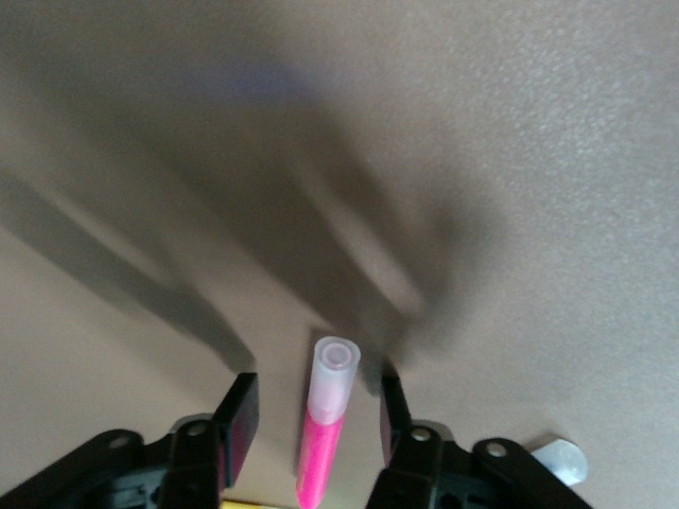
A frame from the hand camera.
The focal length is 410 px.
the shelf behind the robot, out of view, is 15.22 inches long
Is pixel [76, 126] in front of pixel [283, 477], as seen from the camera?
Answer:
Yep
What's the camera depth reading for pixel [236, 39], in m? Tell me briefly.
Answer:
From the lens, pixel [236, 39] is about 0.079 m away.
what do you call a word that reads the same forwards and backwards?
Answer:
it's called a palindrome.
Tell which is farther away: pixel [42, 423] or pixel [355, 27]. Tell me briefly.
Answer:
Checking pixel [42, 423] against pixel [355, 27], the farther from the camera turns out to be pixel [42, 423].
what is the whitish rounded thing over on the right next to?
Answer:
it's next to the right-hand black gripper finger.
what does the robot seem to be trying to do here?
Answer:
pick up the pink marker
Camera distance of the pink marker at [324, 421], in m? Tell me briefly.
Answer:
Looking through the camera, the pink marker at [324, 421] is about 0.152 m away.
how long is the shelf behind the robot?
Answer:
15.22 inches
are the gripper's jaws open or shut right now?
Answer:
the jaws are open.
